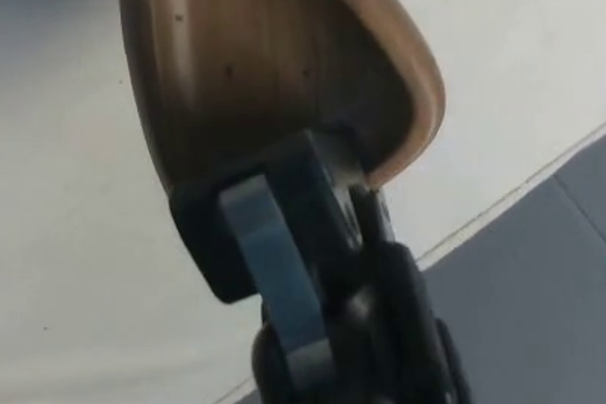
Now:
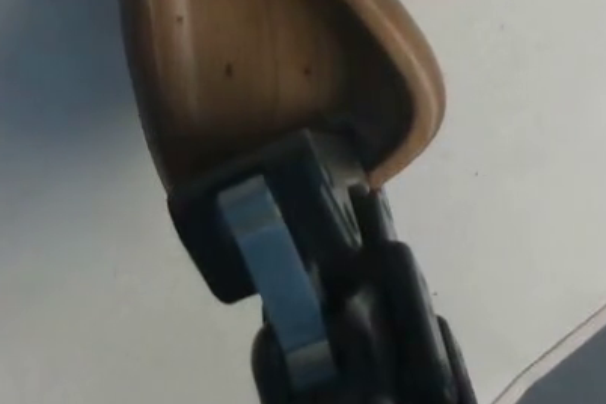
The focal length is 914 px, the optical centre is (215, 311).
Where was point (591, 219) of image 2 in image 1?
[507, 138]
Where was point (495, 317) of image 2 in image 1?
[411, 221]
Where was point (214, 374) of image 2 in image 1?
[155, 274]
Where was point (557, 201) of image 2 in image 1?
[479, 122]
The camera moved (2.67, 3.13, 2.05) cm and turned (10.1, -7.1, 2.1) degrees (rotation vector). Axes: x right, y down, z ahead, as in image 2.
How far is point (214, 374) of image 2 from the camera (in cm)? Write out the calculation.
Same point in image 1: (155, 274)
Lens distortion: small
Corrected for the turn = (155, 274) rotated by (-10.1, 7.1, -2.1) degrees = (270, 436)
Disparity in y = 436 - 374 = 62 px
Pixels from centre = 436 - 311 = 125 px
Depth = (focal length * move down - pixels from centre * move ahead) / disparity = (914 * 3.13 - 125 * 2.05) / 62 = (2860.82 - 256.25) / 62 = 2604.57 / 62 = 42.0 cm
